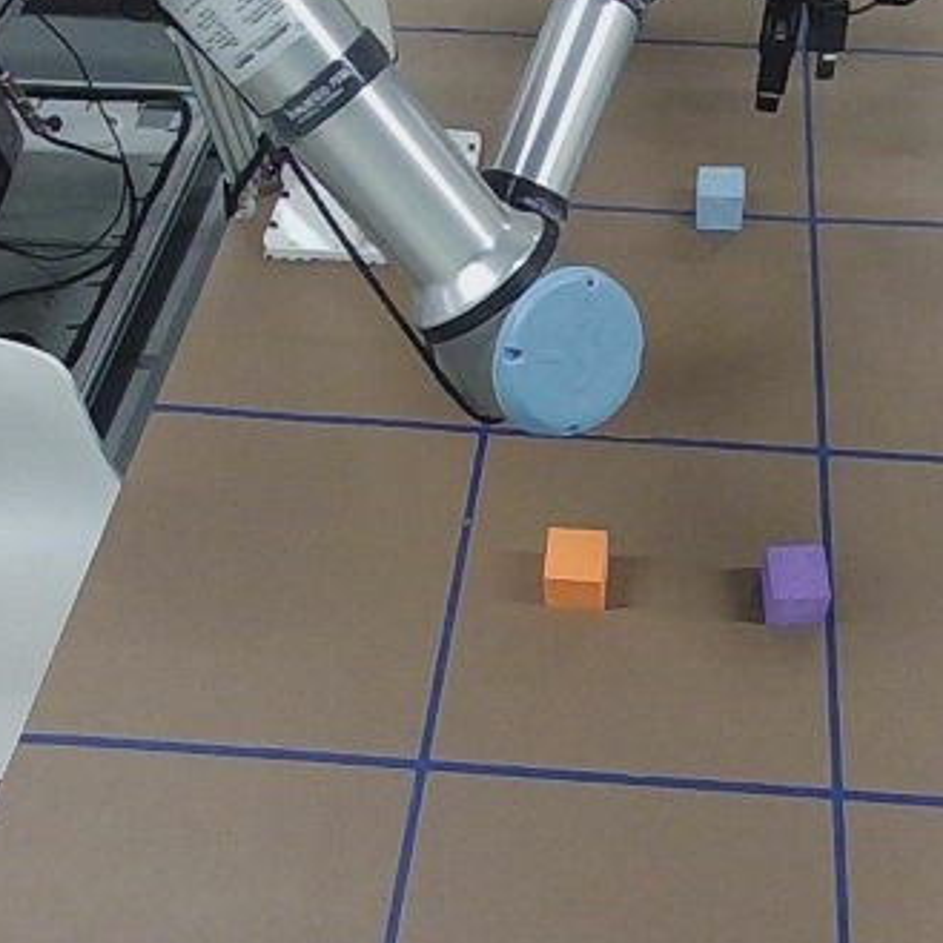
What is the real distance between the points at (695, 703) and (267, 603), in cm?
46.1
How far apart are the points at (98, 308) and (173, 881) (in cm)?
171.6
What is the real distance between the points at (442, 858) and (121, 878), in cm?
28.9
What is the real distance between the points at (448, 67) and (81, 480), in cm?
83.3
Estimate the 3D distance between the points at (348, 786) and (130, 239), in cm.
187.7
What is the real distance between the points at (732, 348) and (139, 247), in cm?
171.8
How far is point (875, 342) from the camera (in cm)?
132.8
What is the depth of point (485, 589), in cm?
113.0
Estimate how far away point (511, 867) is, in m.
0.96
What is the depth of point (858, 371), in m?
1.30
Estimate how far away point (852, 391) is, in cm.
128.3
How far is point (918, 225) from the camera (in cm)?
145.4
